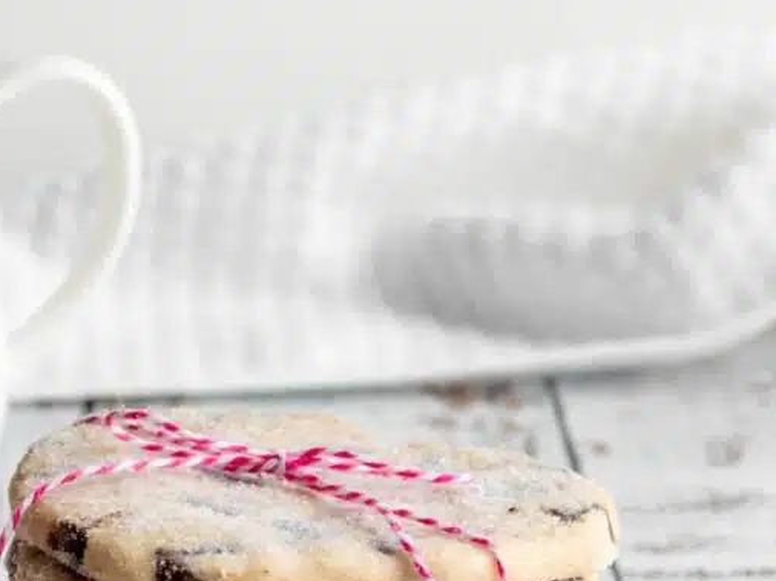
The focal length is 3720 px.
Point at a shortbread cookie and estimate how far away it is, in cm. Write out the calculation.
Pixel: (304, 526)
Opposite edges: (14, 503), (612, 526)
Span in pixels = √((612 − 14)² + (526 − 503)²) = 598 px
True span ≈ 7.6 cm
Depth = focal length × true span ÷ span in pixels = 3720 × 7.6 ÷ 598 = 47.3 cm
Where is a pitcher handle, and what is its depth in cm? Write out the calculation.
Pixel: (112, 170)
Opposite edges: (60, 60), (75, 305)
Span in pixels = √((75 − 60)² + (305 − 60)²) = 245 px
True span ≈ 4.0 cm
Depth = focal length × true span ÷ span in pixels = 3720 × 4.0 ÷ 245 = 60.7 cm
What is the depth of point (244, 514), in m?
0.477
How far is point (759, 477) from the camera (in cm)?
67.2
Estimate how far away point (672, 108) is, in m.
0.758
